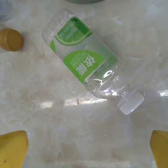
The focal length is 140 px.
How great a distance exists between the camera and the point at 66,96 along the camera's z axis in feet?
0.788

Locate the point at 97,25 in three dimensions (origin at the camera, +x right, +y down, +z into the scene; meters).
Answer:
(0.021, -0.094, 0.221)

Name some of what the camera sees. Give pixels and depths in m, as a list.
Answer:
- counter (29, 105): 0.271 m
- green-labelled plastic bottle (87, 74): 0.166 m

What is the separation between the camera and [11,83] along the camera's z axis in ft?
0.950

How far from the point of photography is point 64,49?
0.585 feet

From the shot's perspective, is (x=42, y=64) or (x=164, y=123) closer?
(x=164, y=123)

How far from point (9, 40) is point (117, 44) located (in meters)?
0.188

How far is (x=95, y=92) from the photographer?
0.170 metres

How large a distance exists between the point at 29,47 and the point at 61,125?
0.164 metres

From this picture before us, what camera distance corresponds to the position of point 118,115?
8.14 inches

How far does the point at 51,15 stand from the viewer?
0.834 feet

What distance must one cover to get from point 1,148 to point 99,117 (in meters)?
0.164

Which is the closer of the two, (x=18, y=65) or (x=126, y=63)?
(x=126, y=63)

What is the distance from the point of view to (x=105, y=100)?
0.215 meters

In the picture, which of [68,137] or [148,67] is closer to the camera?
[148,67]

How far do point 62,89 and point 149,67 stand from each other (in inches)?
5.70

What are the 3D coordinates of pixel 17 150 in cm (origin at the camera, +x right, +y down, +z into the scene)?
(-4.0, 4.0, 8.2)

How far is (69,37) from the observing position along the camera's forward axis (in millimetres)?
175
